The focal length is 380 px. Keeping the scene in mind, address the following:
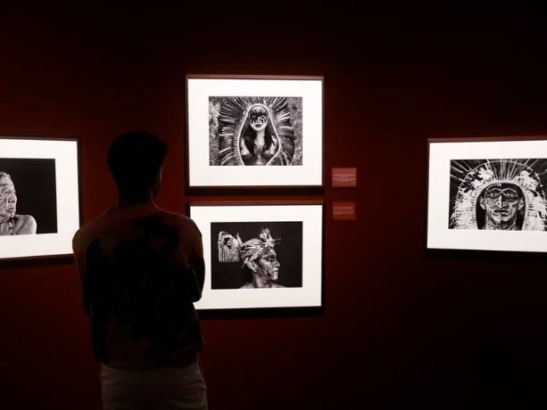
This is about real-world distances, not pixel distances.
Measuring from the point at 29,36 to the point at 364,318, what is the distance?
297 cm

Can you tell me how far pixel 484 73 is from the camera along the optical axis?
2.71m

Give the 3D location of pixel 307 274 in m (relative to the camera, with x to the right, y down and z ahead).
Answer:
(0.24, 0.49, 2.73)

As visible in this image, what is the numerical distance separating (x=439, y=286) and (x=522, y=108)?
4.43 feet

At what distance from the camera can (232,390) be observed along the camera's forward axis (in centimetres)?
274

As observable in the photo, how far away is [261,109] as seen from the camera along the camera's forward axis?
102 inches

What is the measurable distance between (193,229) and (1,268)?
1604mm

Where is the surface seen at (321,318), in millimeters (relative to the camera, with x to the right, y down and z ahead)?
(346, 826, 2777)

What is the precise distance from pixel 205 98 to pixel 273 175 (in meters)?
0.69

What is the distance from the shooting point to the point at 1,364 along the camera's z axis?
235 centimetres

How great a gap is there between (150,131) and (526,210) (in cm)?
260

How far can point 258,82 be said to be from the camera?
8.44 ft

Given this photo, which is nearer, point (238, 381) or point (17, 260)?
point (17, 260)

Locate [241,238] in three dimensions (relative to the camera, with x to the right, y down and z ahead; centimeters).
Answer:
(-23, 24, 265)

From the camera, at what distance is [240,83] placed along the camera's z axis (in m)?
2.55

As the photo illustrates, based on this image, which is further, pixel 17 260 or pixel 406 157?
pixel 406 157

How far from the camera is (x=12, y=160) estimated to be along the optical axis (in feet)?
7.45

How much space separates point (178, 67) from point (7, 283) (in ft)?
5.97

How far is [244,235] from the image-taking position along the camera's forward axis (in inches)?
104

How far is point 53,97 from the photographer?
2.36 m
